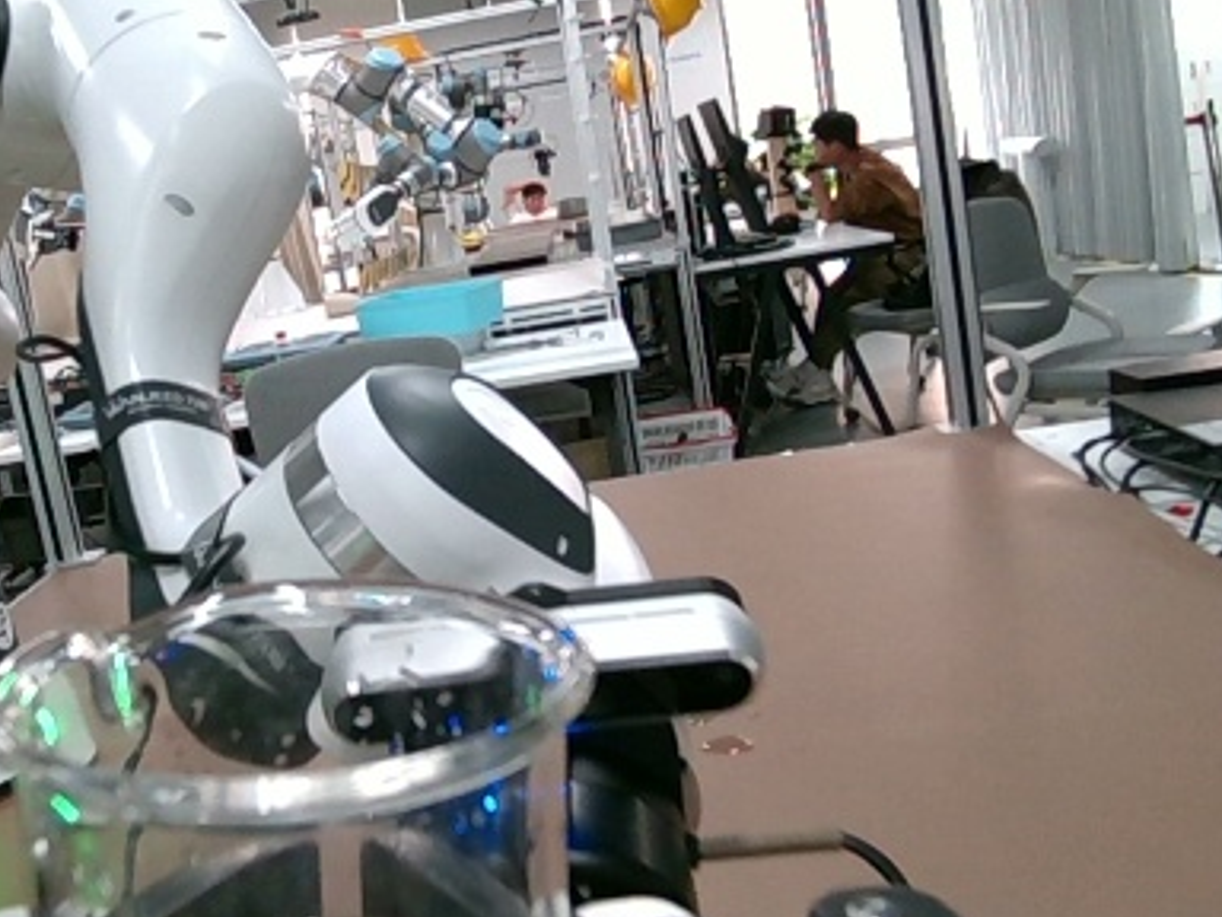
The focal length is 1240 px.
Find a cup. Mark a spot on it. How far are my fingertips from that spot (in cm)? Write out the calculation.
Where the fingertips would meet: pixel (348, 829), depth ≈ 16.4 cm
Cup: pixel (291, 791), depth ≈ 9.5 cm
Forward = object depth - fingertip depth = 9.5 - 16.4 = -6.9 cm
Right of the fingertips ≈ 0.0 cm
Down from the fingertips ≈ -2.8 cm
Straight-line distance = sqrt(forward^2 + right^2 + down^2) = sqrt((-6.9)^2 + 0.0^2 + (-2.8)^2) = 7.4 cm
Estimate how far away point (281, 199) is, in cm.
59.6
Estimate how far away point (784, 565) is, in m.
1.144
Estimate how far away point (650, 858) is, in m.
0.323
